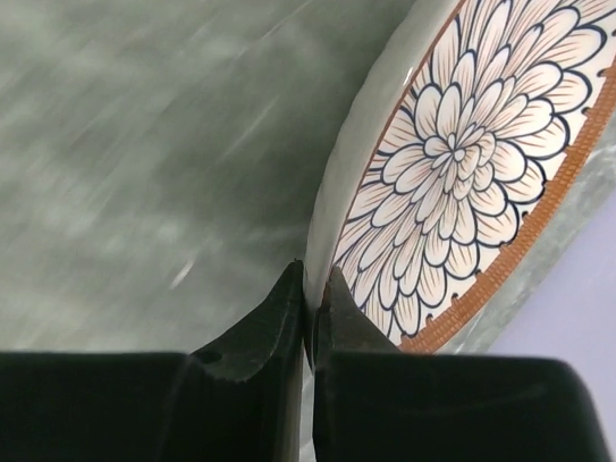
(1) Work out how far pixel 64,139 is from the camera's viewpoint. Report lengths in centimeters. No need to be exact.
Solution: 14 centimeters
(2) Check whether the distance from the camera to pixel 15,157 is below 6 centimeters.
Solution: no
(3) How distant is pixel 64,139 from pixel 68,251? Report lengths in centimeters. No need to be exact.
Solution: 4 centimeters
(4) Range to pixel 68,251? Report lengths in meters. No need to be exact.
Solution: 0.15 meters
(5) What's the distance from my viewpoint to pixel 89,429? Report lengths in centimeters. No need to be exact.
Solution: 3 centimeters
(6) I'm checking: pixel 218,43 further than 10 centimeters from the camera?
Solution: yes
